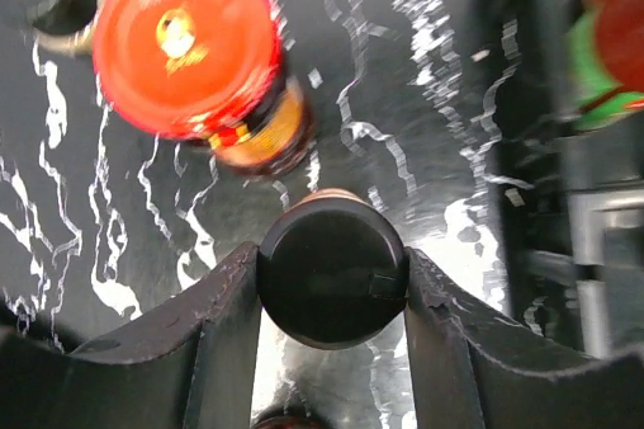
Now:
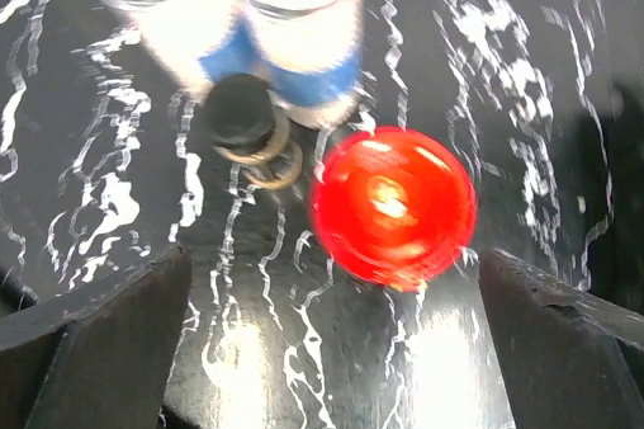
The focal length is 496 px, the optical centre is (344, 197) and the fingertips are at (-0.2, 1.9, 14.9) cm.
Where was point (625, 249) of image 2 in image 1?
[526, 90]
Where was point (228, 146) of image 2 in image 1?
[40, 26]
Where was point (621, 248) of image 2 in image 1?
[523, 89]
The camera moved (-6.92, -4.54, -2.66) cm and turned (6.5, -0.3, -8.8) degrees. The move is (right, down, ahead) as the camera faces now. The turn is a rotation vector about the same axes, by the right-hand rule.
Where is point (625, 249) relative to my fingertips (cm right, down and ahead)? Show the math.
In image 1: (526, 90)
Lens distortion: small
With the camera's turn undone = (526, 90) rotated by (-6.5, 0.3, 8.8) degrees = (536, 176)
Disparity in x = 536 - 625 = -89 px
Pixels from centre = 536 - 344 = 192 px
Depth = (focal length * move right - pixels from centre * move ahead) / disparity = (496 * (-6.92) - 192 * (-2.66)) / (-89) = (-3432.32 - (-510.72)) / (-89) = -2921.6 / (-89) = 32.8 cm
Right of the camera: about 18.8 cm
Down from the camera: about 3.5 cm
From the fingertips = (right, down, depth) - fingertips = (18.8, 3.5, 32.8) - (-0.2, 1.9, 14.9) = (19.0, 1.6, 17.9) cm
Between the fingers? no
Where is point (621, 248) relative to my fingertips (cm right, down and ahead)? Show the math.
In image 1: (523, 89)
Lens distortion: small
With the camera's turn undone = (523, 89) rotated by (-6.5, 0.3, 8.8) degrees = (533, 175)
Disparity in x = 533 - 621 = -88 px
Pixels from centre = 533 - 344 = 189 px
Depth = (focal length * move right - pixels from centre * move ahead) / disparity = (496 * (-6.92) - 189 * (-2.66)) / (-88) = (-3432.32 - (-502.74)) / (-88) = -2929.58 / (-88) = 33.3 cm
Right of the camera: about 18.9 cm
Down from the camera: about 3.4 cm
From the fingertips = (right, down, depth) - fingertips = (18.9, 3.4, 33.3) - (-0.2, 1.9, 14.9) = (19.1, 1.5, 18.4) cm
Between the fingers? no
